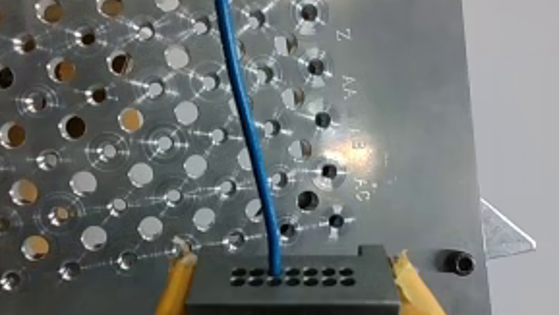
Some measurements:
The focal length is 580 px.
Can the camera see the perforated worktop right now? yes
